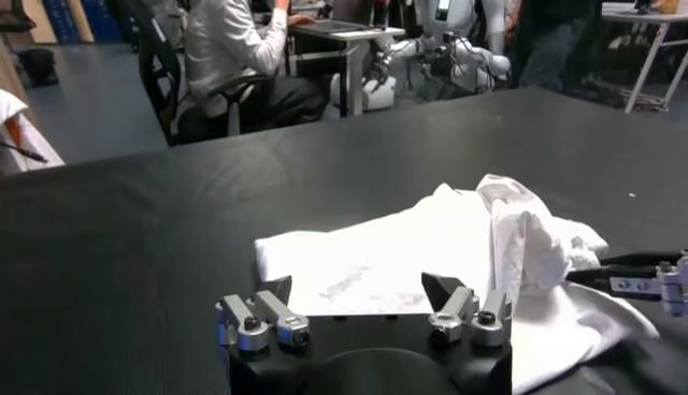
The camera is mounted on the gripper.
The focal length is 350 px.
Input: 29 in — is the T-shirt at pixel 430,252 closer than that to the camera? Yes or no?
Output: yes
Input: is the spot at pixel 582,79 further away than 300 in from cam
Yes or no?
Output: no
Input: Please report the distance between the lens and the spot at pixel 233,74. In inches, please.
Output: 58.9 in
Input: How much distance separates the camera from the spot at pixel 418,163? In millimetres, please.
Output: 508 mm
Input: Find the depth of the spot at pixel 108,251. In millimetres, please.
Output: 360 mm
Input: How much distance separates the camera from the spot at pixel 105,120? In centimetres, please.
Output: 284.6 cm
